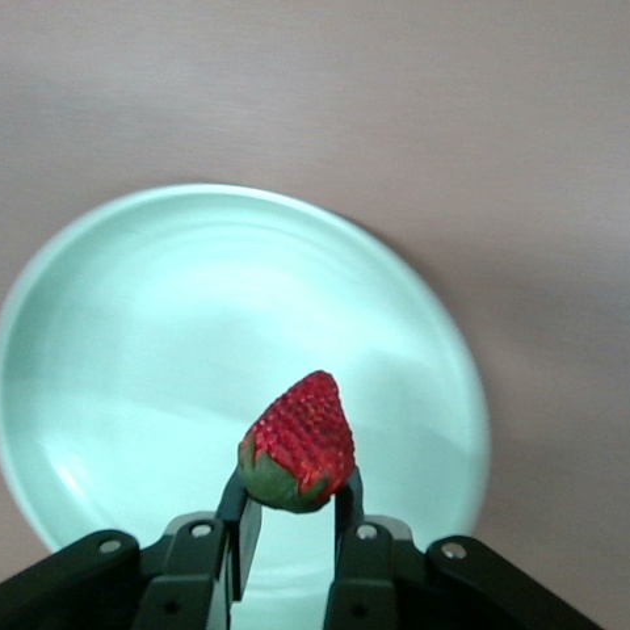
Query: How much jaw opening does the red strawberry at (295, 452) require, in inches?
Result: 1.3 in
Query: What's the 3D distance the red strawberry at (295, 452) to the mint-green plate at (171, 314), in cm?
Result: About 11.1 cm apart.
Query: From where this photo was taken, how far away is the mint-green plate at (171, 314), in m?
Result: Roughly 0.216 m from the viewpoint.
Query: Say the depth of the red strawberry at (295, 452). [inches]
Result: 5.1 in or so.
